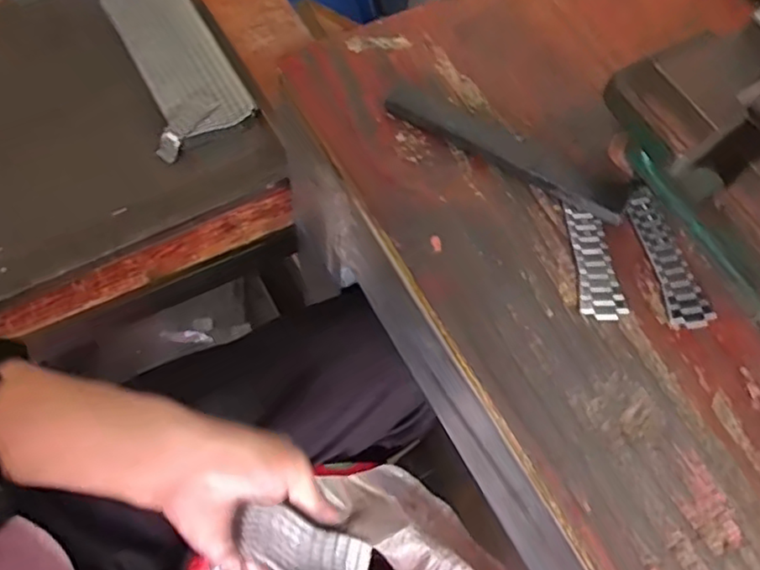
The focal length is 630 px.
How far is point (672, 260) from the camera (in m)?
0.348
